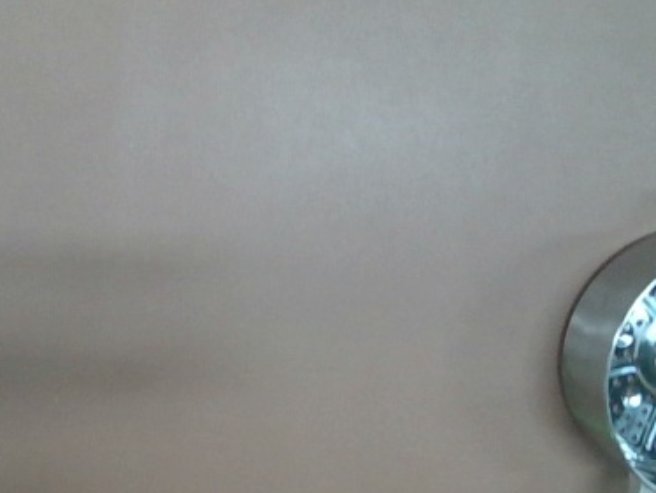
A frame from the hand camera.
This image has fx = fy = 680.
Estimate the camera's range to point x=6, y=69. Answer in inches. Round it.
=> about 22 in
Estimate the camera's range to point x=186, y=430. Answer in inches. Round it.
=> about 24 in
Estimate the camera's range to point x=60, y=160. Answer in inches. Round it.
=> about 23 in
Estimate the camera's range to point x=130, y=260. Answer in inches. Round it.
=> about 23 in
